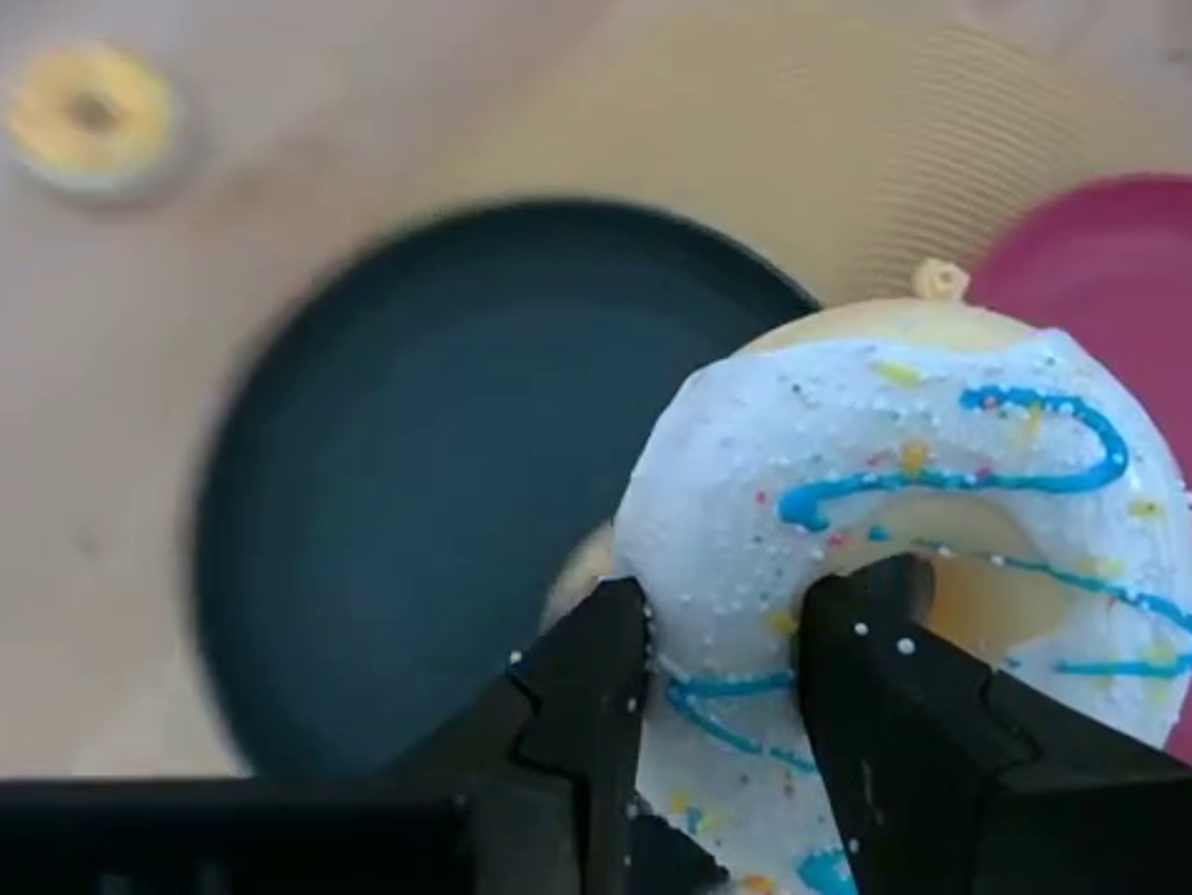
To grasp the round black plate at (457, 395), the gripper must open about 10.0 cm.
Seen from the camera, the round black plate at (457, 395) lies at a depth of 23.5 cm.
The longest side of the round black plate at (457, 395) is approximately 17.3 cm.
